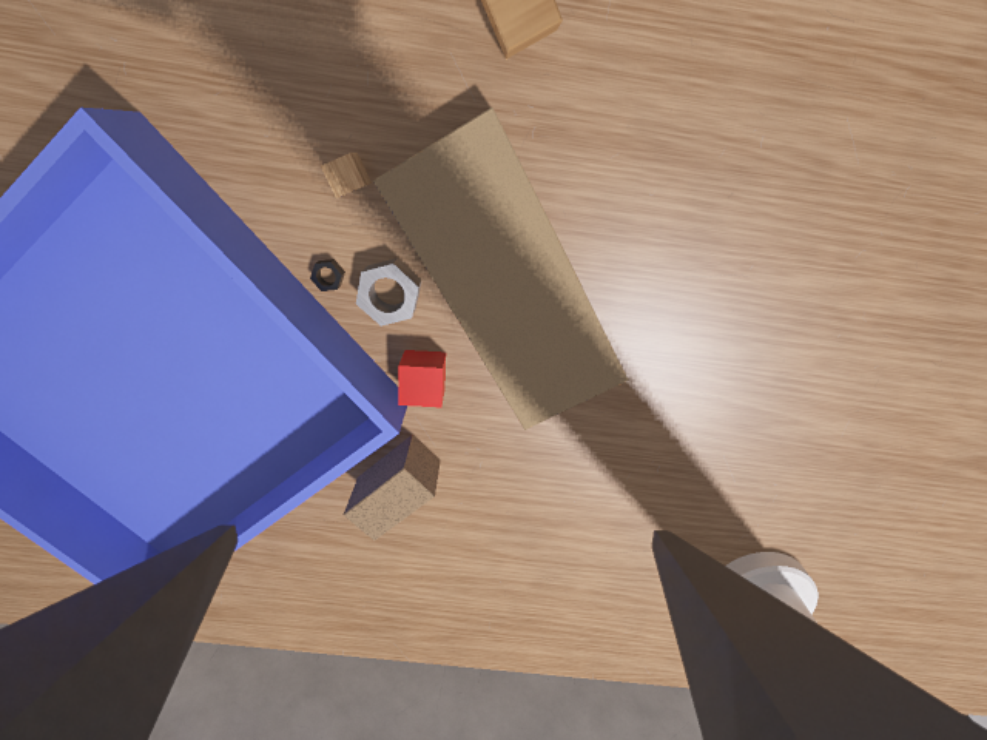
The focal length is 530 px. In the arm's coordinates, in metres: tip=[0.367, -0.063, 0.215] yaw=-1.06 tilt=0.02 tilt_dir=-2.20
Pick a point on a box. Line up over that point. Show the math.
Box: pixel (501, 270)
Where the gripper would land: (474, 273)
Offset right in the image: about 0.017 m
Offset up in the image: about 0.002 m
Image right, in the arm's axes = (cos(yaw), sin(yaw)) = (cos(-1.06), sin(-1.06)) = (0.489, -0.872)
Image up, in the arm's axes = (-sin(yaw), cos(yaw)) = (0.872, 0.489)
Move = offset right * image right + offset up * image up = 0.017 * (0.489, -0.872) + 0.002 * (0.872, 0.489) = (0.010, -0.014) m
Goal = tip + move = (0.367, -0.063) + (0.010, -0.014) = (0.377, -0.077) m
Distance to move = sqrt(0.010^2 + (-0.014)^2) = 0.017 m
Lined up to begin with (within 0.02 m)? 0.017 < 0.02, so yes
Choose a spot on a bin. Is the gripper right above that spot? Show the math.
Bin: pixel (161, 358)
Where the gripper would land: (474, 273)
Offset right in the image: about -0.231 m
Offset up in the image: about -0.073 m
Image right, in the arm's axes = (cos(yaw), sin(yaw)) = (cos(-1.06), sin(-1.06)) = (0.489, -0.872)
Image up, in the arm's axes = (-sin(yaw), cos(yaw)) = (0.872, 0.489)
Move = offset right * image right + offset up * image up = -0.231 * (0.489, -0.872) + (-0.073) * (0.872, 0.489) = (-0.177, 0.166) m
Goal = tip + move = (0.367, -0.063) + (-0.177, 0.166) = (0.190, 0.103) m
Distance to move = sqrt((-0.177)^2 + 0.166^2) = 0.243 m
Lined up (within 0.02 m)? 0.243 >= 0.02, so no
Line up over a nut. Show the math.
Nut: pixel (377, 304)
Where the gripper would land: (474, 273)
Offset right in the image: about -0.068 m
Offset up in the image: about -0.026 m
Image right, in the arm's axes = (cos(yaw), sin(yaw)) = (cos(-1.06), sin(-1.06)) = (0.489, -0.872)
Image up, in the arm's axes = (-sin(yaw), cos(yaw)) = (0.872, 0.489)
Move = offset right * image right + offset up * image up = -0.068 * (0.489, -0.872) + (-0.026) * (0.872, 0.489) = (-0.056, 0.047) m
Goal = tip + move = (0.367, -0.063) + (-0.056, 0.047) = (0.311, -0.016) m
Distance to move = sqrt((-0.056)^2 + 0.047^2) = 0.073 m
Lined up to begin with (within 0.02 m)? 0.073 >= 0.02, so no
